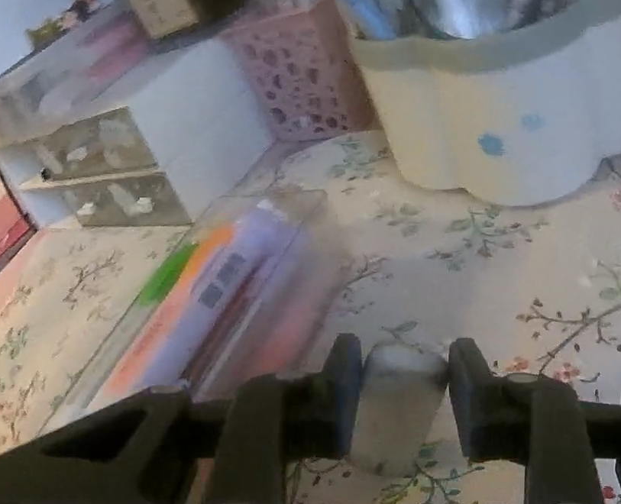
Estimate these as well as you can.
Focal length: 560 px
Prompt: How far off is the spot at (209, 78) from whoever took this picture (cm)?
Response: 36.7 centimetres

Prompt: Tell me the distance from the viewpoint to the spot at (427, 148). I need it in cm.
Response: 27.4 centimetres

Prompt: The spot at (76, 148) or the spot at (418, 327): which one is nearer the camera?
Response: the spot at (418, 327)

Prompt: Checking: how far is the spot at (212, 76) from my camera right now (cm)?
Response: 37.0 centimetres

